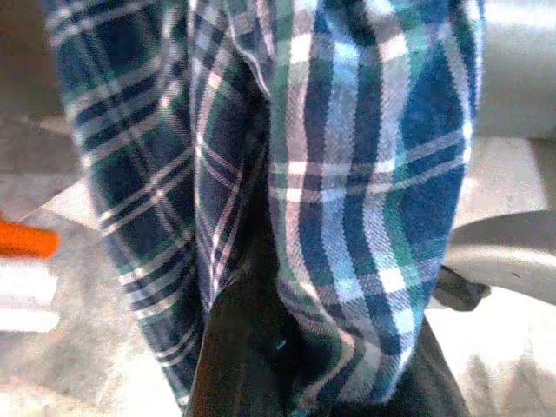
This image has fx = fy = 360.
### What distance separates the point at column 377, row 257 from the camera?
It's about 2.2 in away.

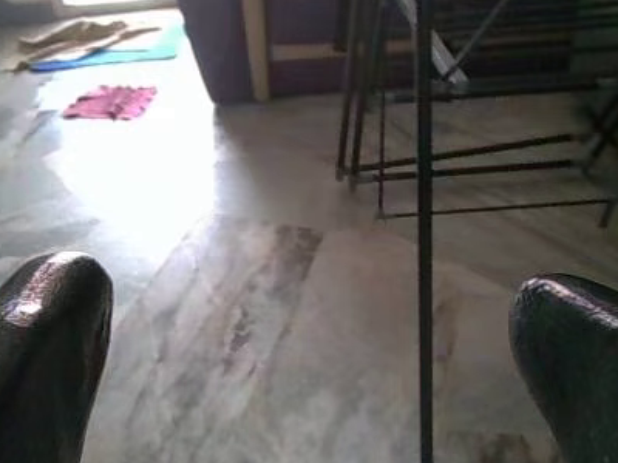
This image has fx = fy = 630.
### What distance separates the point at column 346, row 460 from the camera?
It's about 35.7 in away.

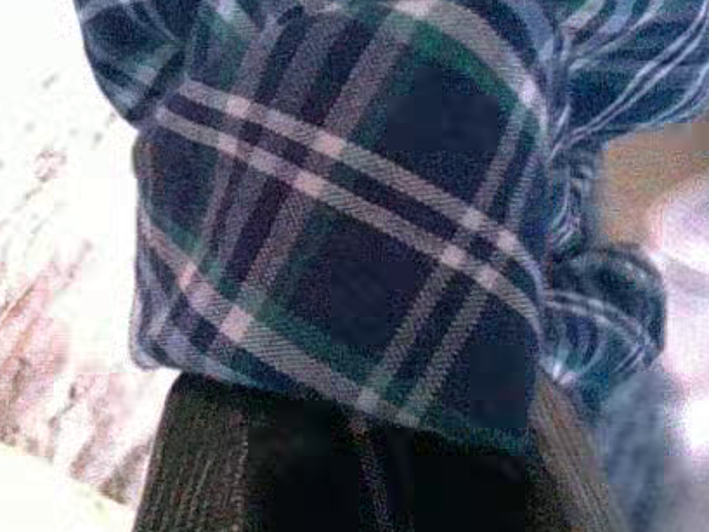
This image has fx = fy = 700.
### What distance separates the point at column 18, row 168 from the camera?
It's about 41.6 in away.

